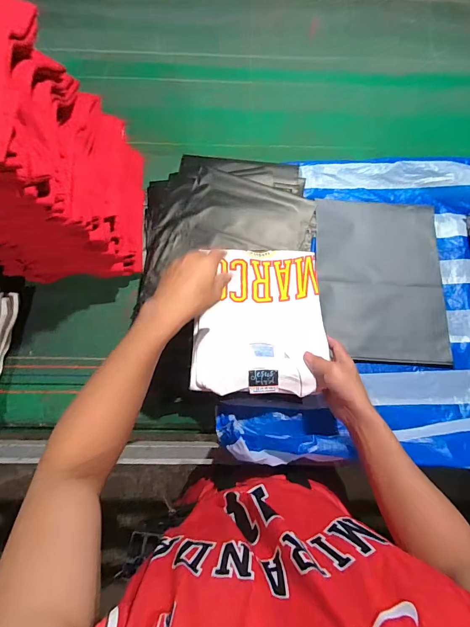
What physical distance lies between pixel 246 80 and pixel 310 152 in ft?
0.719

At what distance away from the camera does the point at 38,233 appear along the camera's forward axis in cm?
49.7

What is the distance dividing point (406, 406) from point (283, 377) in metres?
0.257

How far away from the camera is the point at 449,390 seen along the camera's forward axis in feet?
2.032

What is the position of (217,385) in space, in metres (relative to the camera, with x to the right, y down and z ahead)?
(-0.028, 0.117, 0.542)

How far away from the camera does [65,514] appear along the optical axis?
0.297 m

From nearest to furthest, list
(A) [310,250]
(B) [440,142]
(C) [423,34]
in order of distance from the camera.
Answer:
1. (A) [310,250]
2. (B) [440,142]
3. (C) [423,34]

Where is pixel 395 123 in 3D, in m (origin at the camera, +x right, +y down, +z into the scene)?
(0.369, -0.435, 0.762)

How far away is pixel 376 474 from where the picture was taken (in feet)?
1.517

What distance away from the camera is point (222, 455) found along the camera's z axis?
1.962 feet

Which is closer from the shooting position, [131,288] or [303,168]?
[131,288]

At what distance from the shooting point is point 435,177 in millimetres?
696

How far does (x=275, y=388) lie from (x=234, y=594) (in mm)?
308

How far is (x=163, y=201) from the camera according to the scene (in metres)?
0.704

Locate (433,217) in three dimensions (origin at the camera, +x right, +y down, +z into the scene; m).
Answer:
(0.428, -0.207, 0.718)

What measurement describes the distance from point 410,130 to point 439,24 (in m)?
0.356

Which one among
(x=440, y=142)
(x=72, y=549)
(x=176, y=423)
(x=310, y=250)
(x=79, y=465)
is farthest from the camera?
(x=440, y=142)

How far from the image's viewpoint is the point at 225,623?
237mm

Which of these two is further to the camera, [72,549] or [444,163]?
[444,163]

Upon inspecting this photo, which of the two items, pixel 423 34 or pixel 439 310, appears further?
pixel 423 34

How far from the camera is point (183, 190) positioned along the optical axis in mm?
706

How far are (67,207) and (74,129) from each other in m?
0.137

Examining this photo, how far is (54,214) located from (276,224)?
0.403 meters
